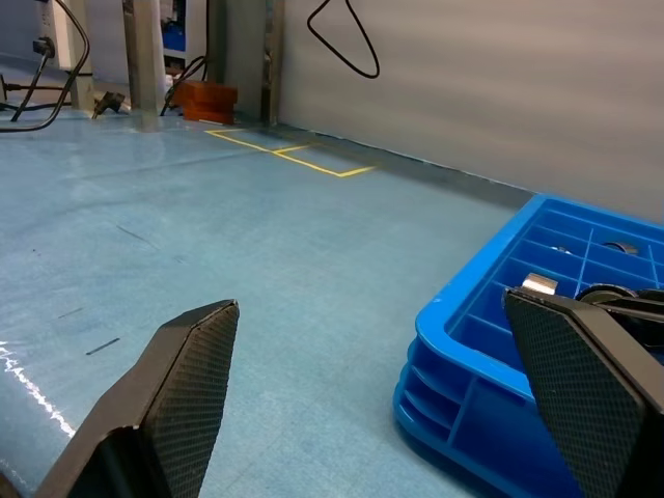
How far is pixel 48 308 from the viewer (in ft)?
0.78

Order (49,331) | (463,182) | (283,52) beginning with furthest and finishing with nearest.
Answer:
(283,52) → (463,182) → (49,331)

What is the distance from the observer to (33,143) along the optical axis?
0.50m

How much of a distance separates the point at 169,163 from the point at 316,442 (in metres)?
0.44

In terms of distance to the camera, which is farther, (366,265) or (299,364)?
(366,265)

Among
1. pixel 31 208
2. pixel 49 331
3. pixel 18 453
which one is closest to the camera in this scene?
pixel 18 453

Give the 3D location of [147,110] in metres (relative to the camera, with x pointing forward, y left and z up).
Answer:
(0.738, 0.340, 0.260)

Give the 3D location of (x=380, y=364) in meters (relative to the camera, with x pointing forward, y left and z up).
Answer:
(0.240, -0.027, -0.066)

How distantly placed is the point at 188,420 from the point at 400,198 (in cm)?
49.2

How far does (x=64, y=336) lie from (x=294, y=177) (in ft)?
1.24

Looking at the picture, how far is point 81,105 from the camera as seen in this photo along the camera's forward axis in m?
0.71

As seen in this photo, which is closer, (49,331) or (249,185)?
(49,331)

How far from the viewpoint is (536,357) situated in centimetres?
9.1

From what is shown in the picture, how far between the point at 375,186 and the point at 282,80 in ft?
1.42

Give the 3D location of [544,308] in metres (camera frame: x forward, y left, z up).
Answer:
(0.087, -0.045, -0.012)

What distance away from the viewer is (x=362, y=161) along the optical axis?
2.271 feet

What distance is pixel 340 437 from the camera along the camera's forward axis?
19.0 centimetres

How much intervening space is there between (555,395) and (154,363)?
0.257ft

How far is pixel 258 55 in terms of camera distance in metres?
0.87

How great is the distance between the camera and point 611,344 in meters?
0.07

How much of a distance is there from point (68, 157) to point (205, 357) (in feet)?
1.64

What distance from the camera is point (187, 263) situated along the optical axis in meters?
0.31

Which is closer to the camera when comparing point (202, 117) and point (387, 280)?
point (387, 280)
